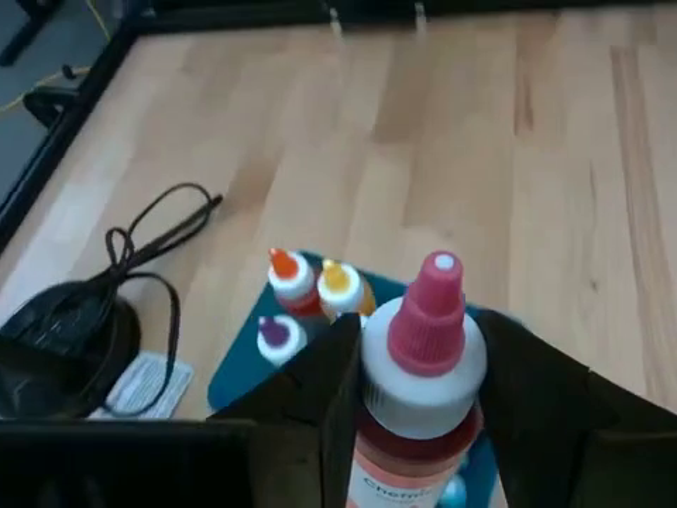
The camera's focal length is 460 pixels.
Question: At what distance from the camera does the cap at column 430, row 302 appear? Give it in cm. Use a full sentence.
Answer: In this image, the depth of the cap at column 430, row 302 is roughly 8.2cm.

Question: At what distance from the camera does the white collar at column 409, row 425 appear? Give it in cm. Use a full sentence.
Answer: In this image, the depth of the white collar at column 409, row 425 is roughly 9.2cm.

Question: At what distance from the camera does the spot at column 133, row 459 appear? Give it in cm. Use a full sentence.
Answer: In this image, the depth of the spot at column 133, row 459 is roughly 3.6cm.

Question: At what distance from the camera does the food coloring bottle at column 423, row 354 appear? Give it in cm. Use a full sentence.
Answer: In this image, the depth of the food coloring bottle at column 423, row 354 is roughly 8.7cm.

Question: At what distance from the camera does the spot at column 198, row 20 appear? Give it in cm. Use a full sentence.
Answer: In this image, the depth of the spot at column 198, row 20 is roughly 66.1cm.

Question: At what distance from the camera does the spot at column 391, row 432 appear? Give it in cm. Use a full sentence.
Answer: In this image, the depth of the spot at column 391, row 432 is roughly 9.6cm.

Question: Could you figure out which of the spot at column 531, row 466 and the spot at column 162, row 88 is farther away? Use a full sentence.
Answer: For the spot at column 531, row 466 versus the spot at column 162, row 88, the deeper object is the spot at column 162, row 88.

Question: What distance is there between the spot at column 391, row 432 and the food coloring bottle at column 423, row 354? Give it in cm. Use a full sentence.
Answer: The spot at column 391, row 432 and the food coloring bottle at column 423, row 354 are 2.1cm apart.

